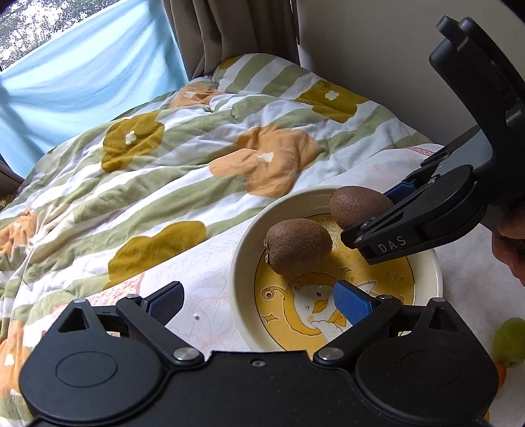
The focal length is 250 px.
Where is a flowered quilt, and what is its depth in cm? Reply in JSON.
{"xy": [134, 191], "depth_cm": 60.5}
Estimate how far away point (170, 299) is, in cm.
12.4
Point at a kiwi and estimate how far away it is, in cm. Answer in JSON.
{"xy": [298, 245], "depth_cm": 21.2}
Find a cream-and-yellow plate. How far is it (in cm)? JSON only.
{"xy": [278, 312], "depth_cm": 21.7}
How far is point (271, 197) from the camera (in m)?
0.54
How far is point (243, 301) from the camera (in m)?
0.21
